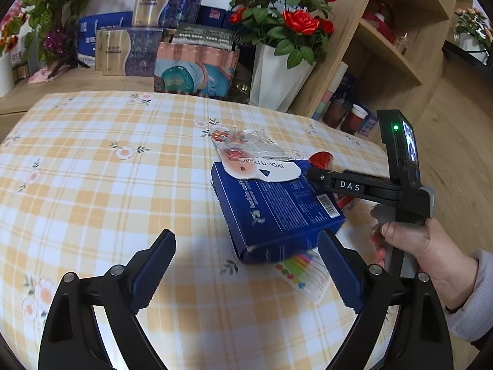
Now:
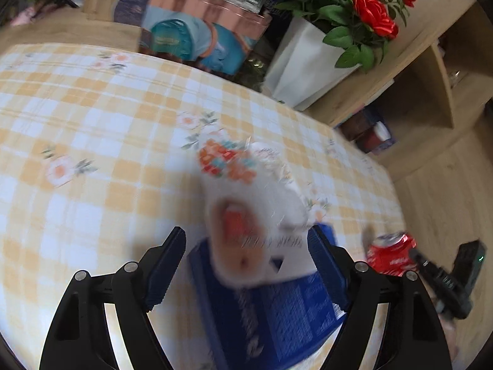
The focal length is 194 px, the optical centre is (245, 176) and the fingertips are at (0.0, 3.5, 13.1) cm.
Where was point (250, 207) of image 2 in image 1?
[244, 150]
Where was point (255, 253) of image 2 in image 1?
[248, 166]
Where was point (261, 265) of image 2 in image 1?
[254, 171]
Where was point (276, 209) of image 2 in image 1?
[261, 151]
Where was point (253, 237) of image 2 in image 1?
[246, 160]
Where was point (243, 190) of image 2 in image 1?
[239, 145]
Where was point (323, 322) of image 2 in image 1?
[316, 216]
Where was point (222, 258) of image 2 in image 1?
[229, 165]
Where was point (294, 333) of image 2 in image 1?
[290, 216]
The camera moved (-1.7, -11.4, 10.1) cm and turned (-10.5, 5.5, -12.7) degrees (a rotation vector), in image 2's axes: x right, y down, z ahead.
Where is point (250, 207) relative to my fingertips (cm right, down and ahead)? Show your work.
Same point in image 1: (244, 150)
Lens distortion: small
Without the rotation = (244, 150) rotated by (10.5, -5.5, 12.7) degrees = (235, 111)
Shift in y = 111 − 207 = -96 px
Pixels from centre = 111 − 176 = -65 px
Depth = (focal length × move down − pixels from centre × move ahead) / shift = (194 × (-11.4) − (-65) × 10.1) / (-96) = (-2211.6 − (-656.5)) / (-96) = -1555.1 / (-96) = 16.2 cm
Right of the camera = (x − centre x) × depth / focal length = (250 − 245) × 16.2 / 194 = 0.4 cm
Down from the camera = (y − centre y) × depth / focal length = (207 − 176) × 16.2 / 194 = 2.6 cm
Offset = (right, down, depth) − fingertips = (0.4, 2.6, 16.2) − (0.0, 3.5, 13.1) = (0.4, -0.9, 3.1) cm
Between the fingers? no
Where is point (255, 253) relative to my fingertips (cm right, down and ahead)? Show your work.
Same point in image 1: (248, 166)
Lens distortion: small
Without the rotation = (248, 166) rotated by (10.5, -5.5, 12.7) degrees = (235, 129)
Shift in y = 129 − 253 = -124 px
Pixels from centre = 129 − 176 = -47 px
Depth = (focal length × move down − pixels from centre × move ahead) / shift = (194 × (-11.4) − (-47) × 10.1) / (-124) = (-2211.6 − (-474.7)) / (-124) = -1736.9 / (-124) = 14.0 cm
Right of the camera ≈ 0.8 cm
Down from the camera ≈ 5.9 cm
Offset = (right, down, depth) − fingertips = (0.8, 5.9, 14.0) − (0.0, 3.5, 13.1) = (0.8, 2.4, 0.9) cm
Between the fingers? no
